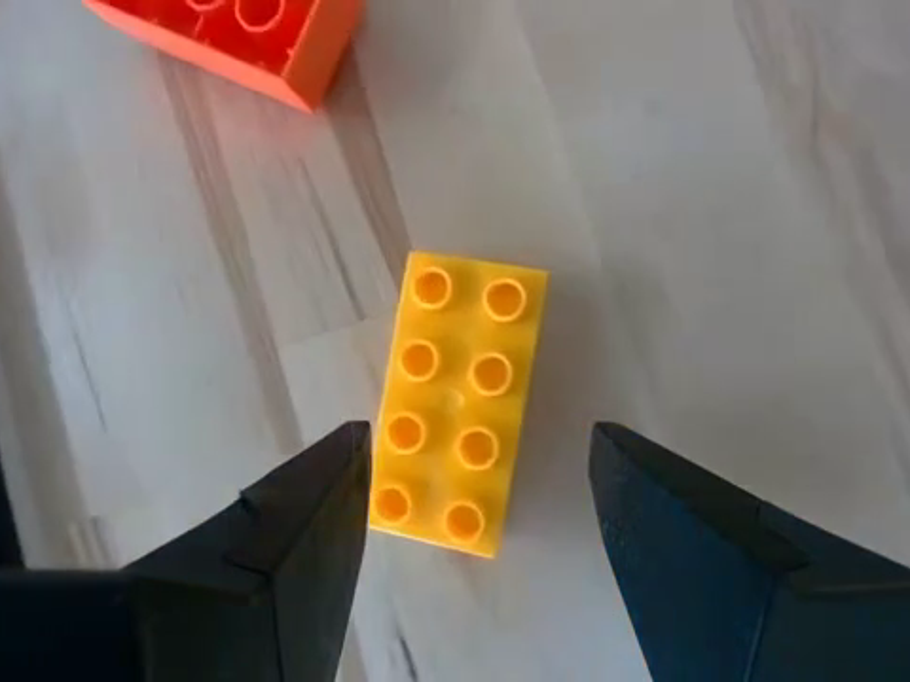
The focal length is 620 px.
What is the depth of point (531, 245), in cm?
15.4
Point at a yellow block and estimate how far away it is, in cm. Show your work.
Position in the image: (459, 402)
Edges: (428, 542), (479, 260)
Apparent span = √((479 − 428)² + (542 − 260)²) = 287 px
Actual span ≈ 6.3 cm
Depth = focal length × actual span / apparent span = 620 × 6.3 / 287 = 13.6 cm
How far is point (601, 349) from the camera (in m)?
0.15
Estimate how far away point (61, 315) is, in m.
0.18
